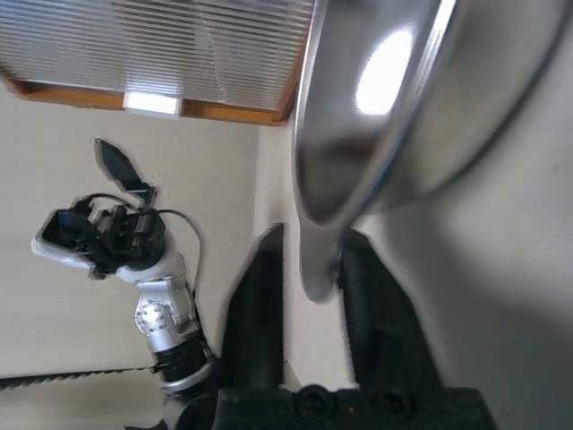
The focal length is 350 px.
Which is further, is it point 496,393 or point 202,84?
point 202,84

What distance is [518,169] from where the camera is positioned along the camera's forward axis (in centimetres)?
10.8

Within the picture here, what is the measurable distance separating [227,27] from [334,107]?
0.177m

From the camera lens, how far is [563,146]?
3.72 inches

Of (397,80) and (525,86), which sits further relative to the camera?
(397,80)

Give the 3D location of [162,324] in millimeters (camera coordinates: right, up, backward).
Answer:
(-125, -117, -371)

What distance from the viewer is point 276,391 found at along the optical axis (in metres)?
0.061

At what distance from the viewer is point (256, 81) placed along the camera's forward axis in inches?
14.80

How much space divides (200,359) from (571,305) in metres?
0.373

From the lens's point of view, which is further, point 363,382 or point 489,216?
point 489,216

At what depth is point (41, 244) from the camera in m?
0.310

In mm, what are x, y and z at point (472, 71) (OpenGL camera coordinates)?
(59, 44, -108)

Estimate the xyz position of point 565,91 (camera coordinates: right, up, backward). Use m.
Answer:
(0.078, 0.033, -0.095)

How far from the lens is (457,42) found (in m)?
0.108

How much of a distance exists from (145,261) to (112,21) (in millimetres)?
207

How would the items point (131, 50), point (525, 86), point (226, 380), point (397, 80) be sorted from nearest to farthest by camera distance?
point (226, 380) < point (525, 86) < point (397, 80) < point (131, 50)

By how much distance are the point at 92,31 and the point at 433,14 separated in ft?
1.058

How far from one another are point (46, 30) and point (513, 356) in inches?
15.40

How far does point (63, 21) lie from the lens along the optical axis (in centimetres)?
28.8

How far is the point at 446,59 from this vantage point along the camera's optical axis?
0.232ft

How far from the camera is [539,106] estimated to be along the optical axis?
0.337 ft

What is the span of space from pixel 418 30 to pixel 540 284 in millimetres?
101

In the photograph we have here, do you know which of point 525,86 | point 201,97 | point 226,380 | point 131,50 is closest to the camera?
point 226,380
